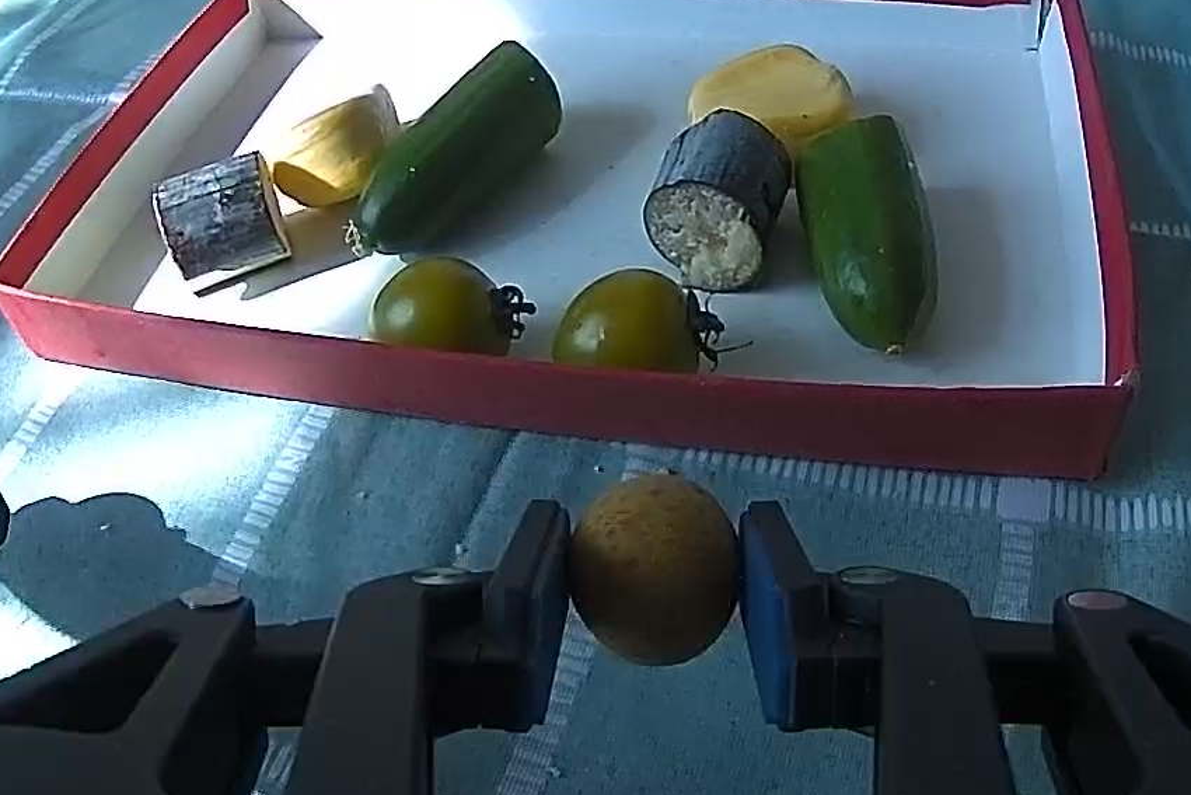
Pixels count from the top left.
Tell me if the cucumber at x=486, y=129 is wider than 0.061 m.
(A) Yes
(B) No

(B)

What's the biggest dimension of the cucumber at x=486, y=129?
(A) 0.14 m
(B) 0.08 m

(B)

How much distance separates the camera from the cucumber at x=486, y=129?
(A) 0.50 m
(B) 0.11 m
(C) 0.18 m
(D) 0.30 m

(D)

